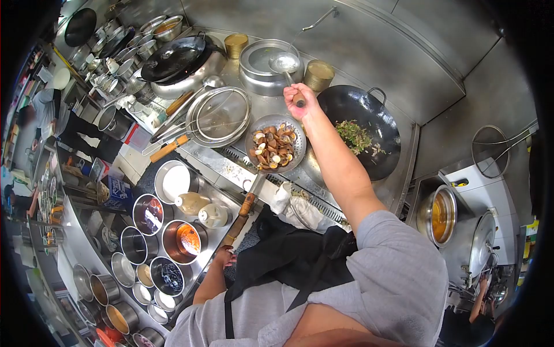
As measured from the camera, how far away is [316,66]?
0.857 metres

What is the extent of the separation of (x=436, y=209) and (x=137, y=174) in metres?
2.536

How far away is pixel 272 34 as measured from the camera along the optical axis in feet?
3.233

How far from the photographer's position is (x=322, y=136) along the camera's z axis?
1.333 feet

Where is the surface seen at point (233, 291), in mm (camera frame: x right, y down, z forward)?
(-66, 189, 240)

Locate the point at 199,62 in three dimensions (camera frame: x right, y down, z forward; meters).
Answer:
(-0.453, -0.688, 0.853)

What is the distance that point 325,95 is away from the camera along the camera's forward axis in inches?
26.88

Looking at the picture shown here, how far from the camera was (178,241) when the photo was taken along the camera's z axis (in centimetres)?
66.5

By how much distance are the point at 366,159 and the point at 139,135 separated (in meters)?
1.895

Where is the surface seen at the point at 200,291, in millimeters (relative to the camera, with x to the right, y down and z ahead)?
(-206, 329, 394)

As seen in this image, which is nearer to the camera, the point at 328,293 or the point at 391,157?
the point at 328,293

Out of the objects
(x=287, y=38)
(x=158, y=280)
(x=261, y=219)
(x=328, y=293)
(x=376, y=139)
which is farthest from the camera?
(x=261, y=219)

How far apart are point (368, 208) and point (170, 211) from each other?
75.9cm

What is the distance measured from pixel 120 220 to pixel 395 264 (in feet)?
6.666

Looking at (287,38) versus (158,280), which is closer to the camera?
(158,280)

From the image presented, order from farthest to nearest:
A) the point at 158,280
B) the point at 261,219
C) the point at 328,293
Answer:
the point at 261,219, the point at 158,280, the point at 328,293

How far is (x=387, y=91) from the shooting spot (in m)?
0.850

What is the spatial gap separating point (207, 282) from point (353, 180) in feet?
1.619

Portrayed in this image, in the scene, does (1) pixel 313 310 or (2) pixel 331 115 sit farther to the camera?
(2) pixel 331 115

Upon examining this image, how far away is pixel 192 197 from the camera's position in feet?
1.867

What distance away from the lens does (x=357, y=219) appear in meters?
0.289

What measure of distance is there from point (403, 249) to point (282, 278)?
205 mm

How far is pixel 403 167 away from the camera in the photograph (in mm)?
840
